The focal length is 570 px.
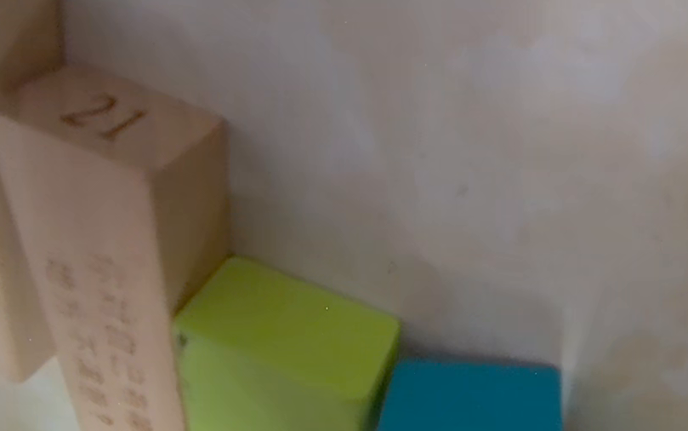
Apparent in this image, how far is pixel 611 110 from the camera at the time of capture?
5.8 centimetres

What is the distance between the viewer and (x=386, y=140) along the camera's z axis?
75mm

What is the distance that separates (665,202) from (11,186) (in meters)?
0.09

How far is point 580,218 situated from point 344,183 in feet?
0.11

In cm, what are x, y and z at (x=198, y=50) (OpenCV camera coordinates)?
(-1.8, -2.1, 8.2)

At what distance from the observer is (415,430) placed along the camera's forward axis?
81 millimetres

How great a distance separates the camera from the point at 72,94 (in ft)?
0.29

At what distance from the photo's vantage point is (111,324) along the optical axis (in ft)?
0.33

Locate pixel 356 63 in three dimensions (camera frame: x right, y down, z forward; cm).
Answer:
(0.2, -1.7, 7.1)

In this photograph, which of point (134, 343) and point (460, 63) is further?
point (134, 343)

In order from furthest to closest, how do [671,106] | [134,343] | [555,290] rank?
[134,343]
[555,290]
[671,106]

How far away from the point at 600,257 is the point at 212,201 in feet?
0.18

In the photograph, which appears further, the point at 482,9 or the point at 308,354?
the point at 308,354

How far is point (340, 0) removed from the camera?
6.7cm

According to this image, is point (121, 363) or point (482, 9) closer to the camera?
point (482, 9)

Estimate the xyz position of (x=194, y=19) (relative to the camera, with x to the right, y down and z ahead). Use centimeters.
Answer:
(-1.8, -2.4, 7.9)

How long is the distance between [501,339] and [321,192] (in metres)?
0.03

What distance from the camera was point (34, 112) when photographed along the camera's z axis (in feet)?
0.28

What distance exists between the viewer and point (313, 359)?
0.09 meters

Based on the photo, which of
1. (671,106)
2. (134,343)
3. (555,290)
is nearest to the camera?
(671,106)

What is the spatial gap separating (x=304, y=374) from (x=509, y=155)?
0.135ft

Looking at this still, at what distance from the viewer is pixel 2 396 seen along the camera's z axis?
177 millimetres
